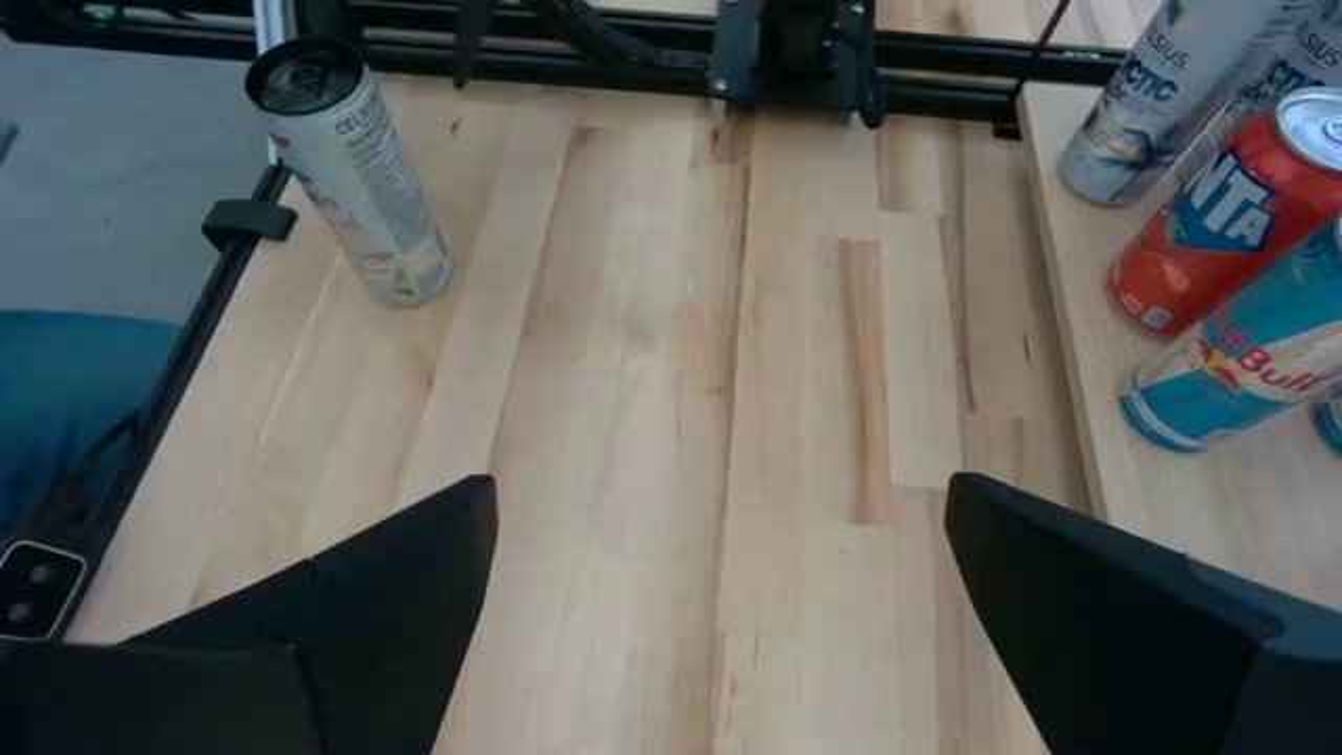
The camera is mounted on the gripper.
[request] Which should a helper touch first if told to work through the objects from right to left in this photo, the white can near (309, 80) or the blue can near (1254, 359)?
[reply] the blue can
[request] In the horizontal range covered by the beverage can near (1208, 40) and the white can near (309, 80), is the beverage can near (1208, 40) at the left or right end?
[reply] right
